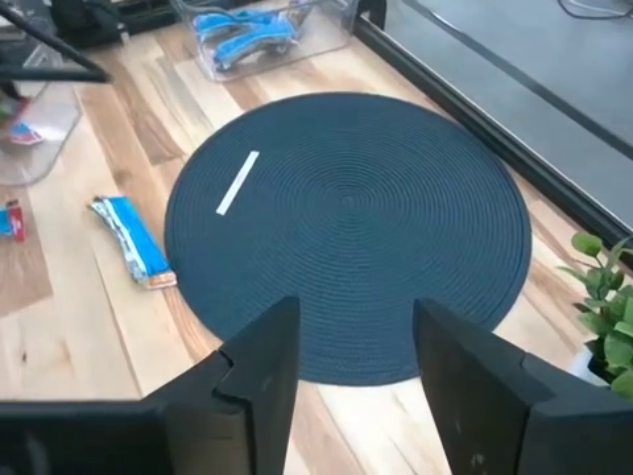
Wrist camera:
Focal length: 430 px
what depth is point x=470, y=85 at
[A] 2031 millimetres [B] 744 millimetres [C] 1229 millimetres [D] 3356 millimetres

A

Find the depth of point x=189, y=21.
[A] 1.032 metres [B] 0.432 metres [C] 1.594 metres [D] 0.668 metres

D

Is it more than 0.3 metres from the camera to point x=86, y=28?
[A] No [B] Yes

B

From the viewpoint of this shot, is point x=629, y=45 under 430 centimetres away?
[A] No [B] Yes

B

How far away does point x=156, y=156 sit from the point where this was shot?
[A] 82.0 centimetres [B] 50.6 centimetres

B

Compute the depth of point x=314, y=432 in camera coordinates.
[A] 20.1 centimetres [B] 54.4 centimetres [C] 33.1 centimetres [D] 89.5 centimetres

C

